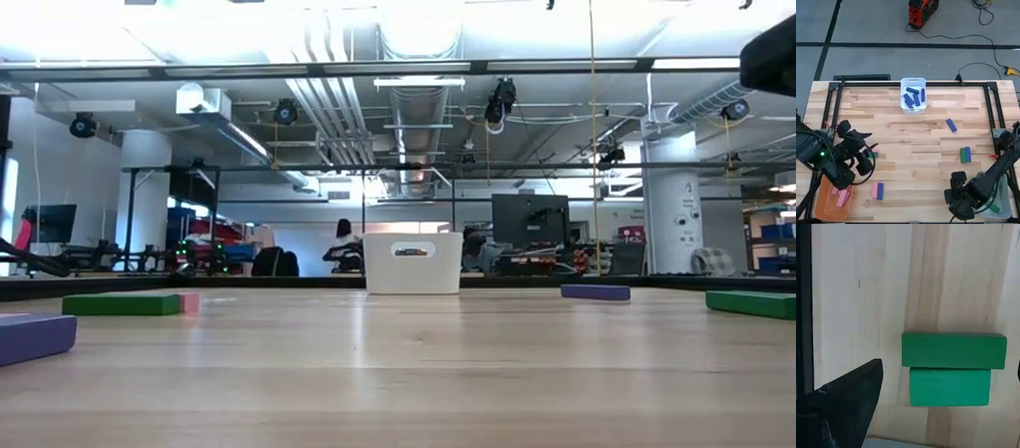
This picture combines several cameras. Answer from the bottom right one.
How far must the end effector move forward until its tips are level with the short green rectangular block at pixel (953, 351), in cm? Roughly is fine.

Approx. 4 centimeters.

